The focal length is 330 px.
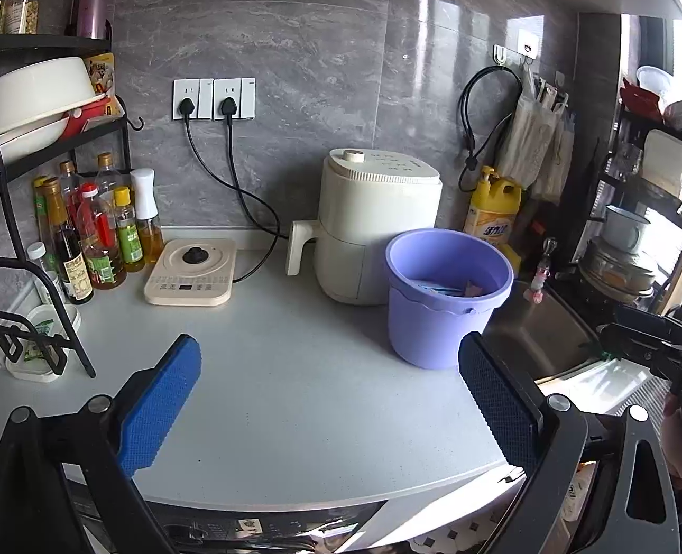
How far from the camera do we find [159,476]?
0.954 feet

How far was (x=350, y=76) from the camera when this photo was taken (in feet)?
1.909

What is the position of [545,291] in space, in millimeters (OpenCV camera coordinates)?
(533, 48, 730)

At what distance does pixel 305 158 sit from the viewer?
0.668m

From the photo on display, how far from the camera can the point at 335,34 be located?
52.3cm

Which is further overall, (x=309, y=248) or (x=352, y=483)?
(x=309, y=248)

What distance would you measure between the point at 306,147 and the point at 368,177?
0.244 meters

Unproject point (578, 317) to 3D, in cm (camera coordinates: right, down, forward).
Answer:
(56.9, 11.2, 62.4)

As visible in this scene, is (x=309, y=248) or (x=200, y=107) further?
(x=309, y=248)

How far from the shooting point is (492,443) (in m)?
0.381

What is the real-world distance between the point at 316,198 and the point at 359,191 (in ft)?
0.833

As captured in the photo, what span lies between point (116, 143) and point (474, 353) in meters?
0.764

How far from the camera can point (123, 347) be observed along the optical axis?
44.1cm

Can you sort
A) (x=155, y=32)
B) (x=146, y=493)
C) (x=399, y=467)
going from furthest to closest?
(x=155, y=32), (x=399, y=467), (x=146, y=493)

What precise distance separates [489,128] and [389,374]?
24.74 inches

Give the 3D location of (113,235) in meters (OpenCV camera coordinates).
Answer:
(-0.449, -0.072, 0.527)

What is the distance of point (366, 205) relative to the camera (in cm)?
50.0

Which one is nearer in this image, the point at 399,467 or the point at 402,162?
the point at 399,467

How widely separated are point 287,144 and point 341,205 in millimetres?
237

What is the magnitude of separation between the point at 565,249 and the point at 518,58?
1.728 feet

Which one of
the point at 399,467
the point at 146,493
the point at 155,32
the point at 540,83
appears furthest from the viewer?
the point at 540,83

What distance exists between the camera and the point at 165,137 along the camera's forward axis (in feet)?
1.883

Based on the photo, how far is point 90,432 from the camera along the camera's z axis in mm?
56
